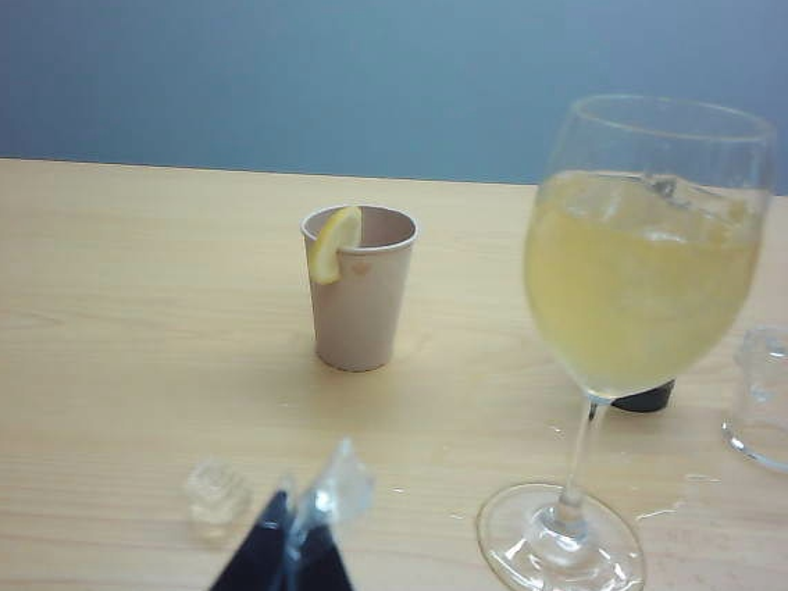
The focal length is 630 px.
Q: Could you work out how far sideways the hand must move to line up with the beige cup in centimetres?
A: right: 0.6 cm
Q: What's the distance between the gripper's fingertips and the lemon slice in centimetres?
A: around 27.1 cm
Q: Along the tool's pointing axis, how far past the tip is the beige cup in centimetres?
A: around 26.1 cm
